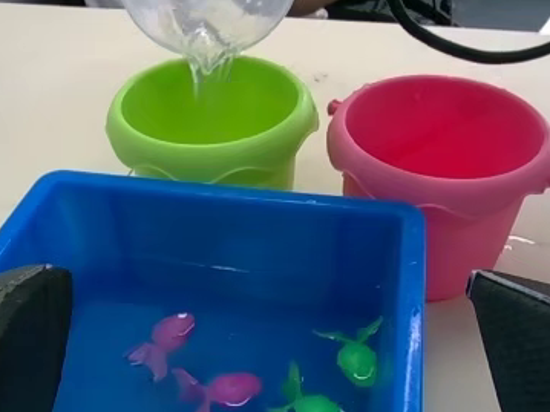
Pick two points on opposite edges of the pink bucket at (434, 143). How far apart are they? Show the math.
Actual span ≈ 11.6 cm
Edges: (385, 80), (507, 237)
Span in the image = √((507 − 385)² + (237 − 80)²) = 199 px
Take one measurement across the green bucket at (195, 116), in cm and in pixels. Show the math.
Actual span ≈ 11.9 cm
Edges: (110, 109), (316, 128)
Span in the image = √((316 − 110)² + (128 − 109)²) = 207 px
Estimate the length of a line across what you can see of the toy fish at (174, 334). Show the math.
Actual span ≈ 3.7 cm
Edges: (146, 365), (192, 316)
Span in the image = √((192 − 146)² + (365 − 316)²) = 67 px
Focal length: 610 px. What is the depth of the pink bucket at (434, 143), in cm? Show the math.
Distance from the camera = focal length × actual span ÷ span in the image = 610 × 11.6 ÷ 199 = 35.6 cm
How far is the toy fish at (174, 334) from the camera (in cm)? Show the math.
Distance from the camera = focal length × actual span ÷ span in the image = 610 × 3.7 ÷ 67 = 33.7 cm
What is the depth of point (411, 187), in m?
0.287
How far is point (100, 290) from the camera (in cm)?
34.1
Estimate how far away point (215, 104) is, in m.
0.392
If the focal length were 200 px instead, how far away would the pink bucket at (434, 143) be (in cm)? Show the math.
Distance from the camera = focal length × actual span ÷ span in the image = 200 × 11.6 ÷ 199 = 11.7 cm
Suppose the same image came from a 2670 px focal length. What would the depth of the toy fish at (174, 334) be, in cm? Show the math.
Distance from the camera = focal length × actual span ÷ span in the image = 2670 × 3.7 ÷ 67 = 147.4 cm
